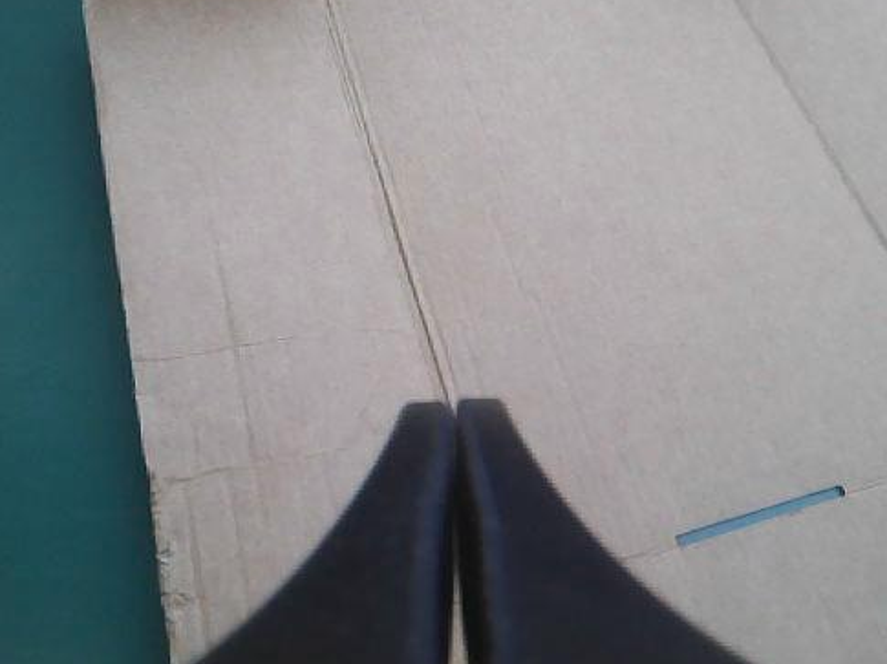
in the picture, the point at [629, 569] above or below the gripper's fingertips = below
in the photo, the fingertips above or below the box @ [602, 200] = below
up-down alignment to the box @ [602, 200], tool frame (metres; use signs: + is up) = -0.036
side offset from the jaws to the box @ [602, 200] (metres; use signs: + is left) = -0.057
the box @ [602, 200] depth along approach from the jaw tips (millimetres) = 211
